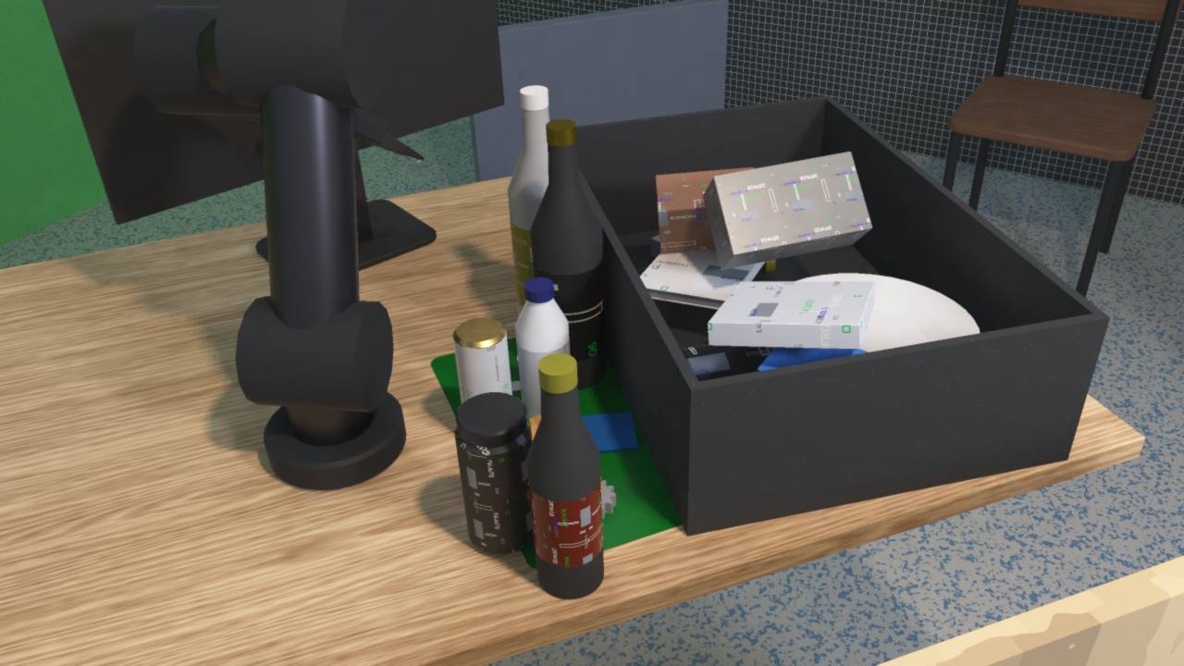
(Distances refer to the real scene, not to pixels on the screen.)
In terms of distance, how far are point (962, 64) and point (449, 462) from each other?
2.81 meters

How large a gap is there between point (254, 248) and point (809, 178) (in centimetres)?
79.6

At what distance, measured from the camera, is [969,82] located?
3293 mm

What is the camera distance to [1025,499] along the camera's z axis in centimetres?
206.5

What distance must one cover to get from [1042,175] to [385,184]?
2201mm

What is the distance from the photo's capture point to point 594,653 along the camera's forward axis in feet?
5.83

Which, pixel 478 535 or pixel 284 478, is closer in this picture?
pixel 478 535

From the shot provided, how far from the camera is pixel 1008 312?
1050mm

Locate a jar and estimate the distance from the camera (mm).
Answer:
(495, 471), 863 mm

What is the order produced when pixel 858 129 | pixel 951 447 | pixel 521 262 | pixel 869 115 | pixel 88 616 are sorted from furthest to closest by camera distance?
pixel 869 115
pixel 858 129
pixel 521 262
pixel 951 447
pixel 88 616

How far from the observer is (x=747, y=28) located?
11.908ft

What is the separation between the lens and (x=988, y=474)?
3.253ft

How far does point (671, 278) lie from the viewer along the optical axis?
120.3 cm

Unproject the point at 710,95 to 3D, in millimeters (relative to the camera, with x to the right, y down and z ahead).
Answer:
(356, -711, 3008)

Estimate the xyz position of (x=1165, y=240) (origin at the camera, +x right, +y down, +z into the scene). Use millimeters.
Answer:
(1681, -273, 2945)

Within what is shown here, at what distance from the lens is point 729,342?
957 millimetres

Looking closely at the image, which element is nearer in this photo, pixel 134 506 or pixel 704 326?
pixel 134 506

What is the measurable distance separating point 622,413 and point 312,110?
44.4 centimetres
